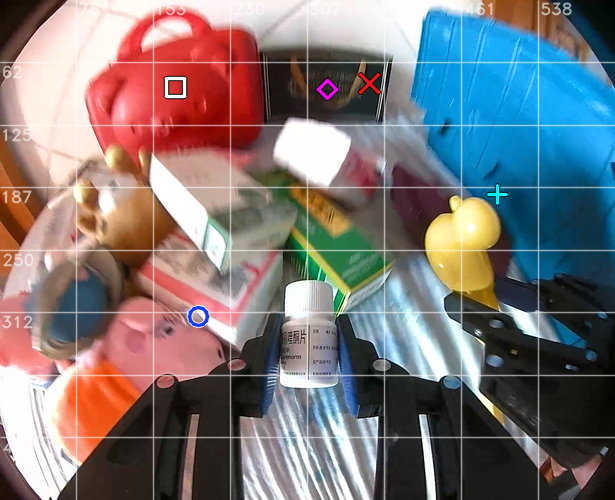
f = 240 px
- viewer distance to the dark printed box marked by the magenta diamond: 42 centimetres
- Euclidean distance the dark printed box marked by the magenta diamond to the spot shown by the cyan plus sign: 41 centimetres
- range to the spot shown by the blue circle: 20 centimetres
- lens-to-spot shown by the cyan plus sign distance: 21 centimetres
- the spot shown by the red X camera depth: 41 centimetres
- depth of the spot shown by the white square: 25 centimetres
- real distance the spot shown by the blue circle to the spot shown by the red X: 56 centimetres
